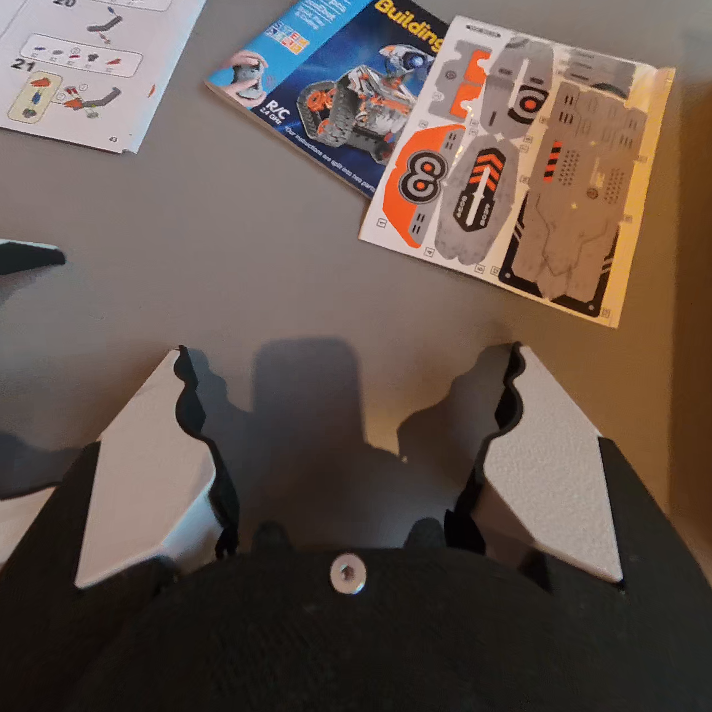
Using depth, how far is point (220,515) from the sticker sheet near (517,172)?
201 mm

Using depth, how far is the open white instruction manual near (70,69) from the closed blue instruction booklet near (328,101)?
152 mm

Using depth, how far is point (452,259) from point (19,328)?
210 mm

